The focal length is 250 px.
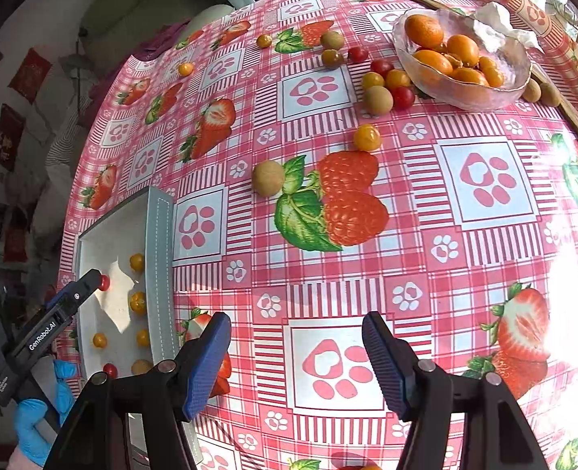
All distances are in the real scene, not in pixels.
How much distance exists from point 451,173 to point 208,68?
0.36 meters

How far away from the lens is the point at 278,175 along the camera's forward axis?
7.21 inches

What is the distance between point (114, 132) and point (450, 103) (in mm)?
535

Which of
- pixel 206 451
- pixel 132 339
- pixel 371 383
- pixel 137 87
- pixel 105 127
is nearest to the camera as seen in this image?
pixel 371 383

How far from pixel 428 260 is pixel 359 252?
4.7 centimetres

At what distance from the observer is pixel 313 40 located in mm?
240

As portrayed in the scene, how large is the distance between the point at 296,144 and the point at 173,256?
0.16m

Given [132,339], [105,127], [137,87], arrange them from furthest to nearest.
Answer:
[137,87] → [105,127] → [132,339]

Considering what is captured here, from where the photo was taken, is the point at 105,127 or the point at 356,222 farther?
the point at 105,127

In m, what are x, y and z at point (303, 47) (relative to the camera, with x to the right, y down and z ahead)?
(0.016, -0.230, 0.241)

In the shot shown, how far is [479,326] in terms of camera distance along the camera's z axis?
0.383ft

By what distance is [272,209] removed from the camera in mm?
197

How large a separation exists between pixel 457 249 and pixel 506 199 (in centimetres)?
5.8

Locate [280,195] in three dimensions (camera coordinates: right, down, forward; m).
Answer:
(-0.007, -0.032, 0.198)

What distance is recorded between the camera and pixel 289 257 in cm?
18.1

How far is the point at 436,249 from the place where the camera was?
141 mm

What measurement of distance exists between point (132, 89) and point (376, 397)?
2.191ft

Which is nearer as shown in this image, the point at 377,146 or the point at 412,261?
the point at 412,261

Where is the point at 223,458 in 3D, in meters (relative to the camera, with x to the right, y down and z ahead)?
(-0.065, 0.209, 0.157)

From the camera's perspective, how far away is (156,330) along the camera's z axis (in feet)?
0.60

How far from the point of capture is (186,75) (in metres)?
0.33

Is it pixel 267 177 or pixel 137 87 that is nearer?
pixel 267 177

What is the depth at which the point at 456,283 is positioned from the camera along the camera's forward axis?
131 mm
